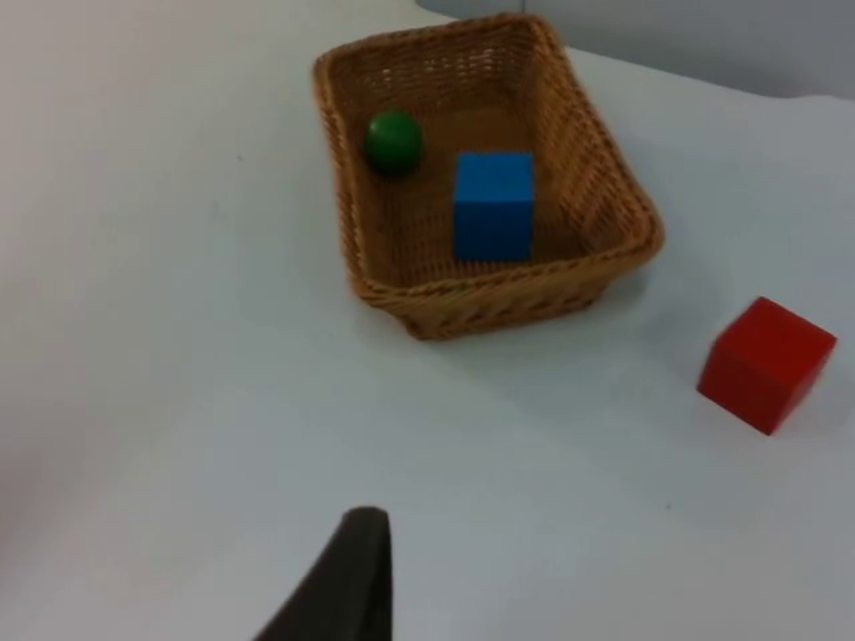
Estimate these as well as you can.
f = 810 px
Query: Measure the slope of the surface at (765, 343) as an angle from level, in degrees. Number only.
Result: 1
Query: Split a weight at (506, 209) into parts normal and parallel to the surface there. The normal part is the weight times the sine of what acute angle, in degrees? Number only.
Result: 1
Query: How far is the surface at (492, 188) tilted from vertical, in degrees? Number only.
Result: 89
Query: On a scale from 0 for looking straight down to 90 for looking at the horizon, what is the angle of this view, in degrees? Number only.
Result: 42
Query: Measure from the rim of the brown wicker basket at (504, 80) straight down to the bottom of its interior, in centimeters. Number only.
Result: 5.6
